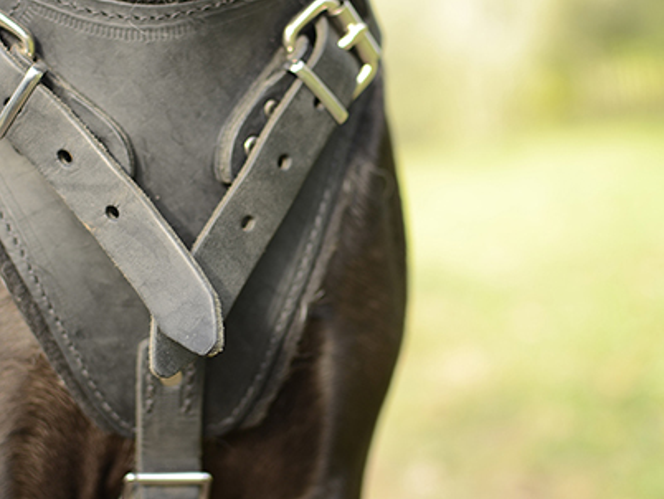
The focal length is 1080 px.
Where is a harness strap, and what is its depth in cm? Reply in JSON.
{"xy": [268, 184], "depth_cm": 74.4}
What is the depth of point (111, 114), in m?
0.734
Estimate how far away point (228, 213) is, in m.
0.728
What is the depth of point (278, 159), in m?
0.750
